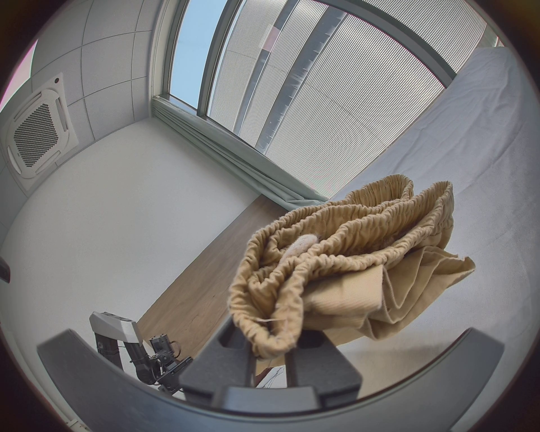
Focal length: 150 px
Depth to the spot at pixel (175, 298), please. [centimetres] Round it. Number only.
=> 73
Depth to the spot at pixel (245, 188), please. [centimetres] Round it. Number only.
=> 141
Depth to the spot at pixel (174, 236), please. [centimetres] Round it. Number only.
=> 94
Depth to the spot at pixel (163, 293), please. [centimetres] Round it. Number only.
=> 71
